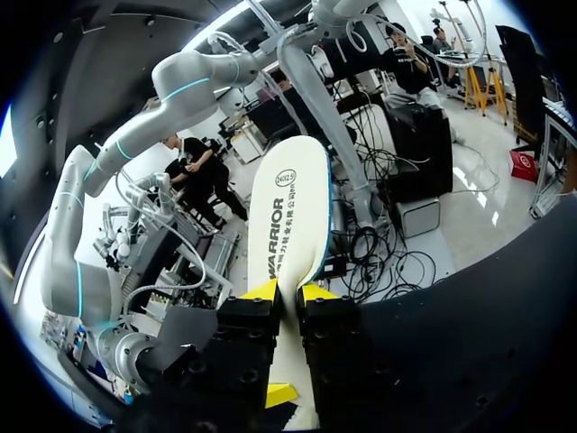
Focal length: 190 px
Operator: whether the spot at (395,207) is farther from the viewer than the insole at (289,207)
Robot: yes
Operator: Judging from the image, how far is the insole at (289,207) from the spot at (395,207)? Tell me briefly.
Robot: About 36.9 inches apart.
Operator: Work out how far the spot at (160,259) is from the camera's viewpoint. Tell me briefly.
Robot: Maybe 38.5 inches.
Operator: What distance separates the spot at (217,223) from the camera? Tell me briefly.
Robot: I'd estimate 97.4 inches.
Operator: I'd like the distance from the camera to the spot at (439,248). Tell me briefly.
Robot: Somewhere near 29.9 inches.
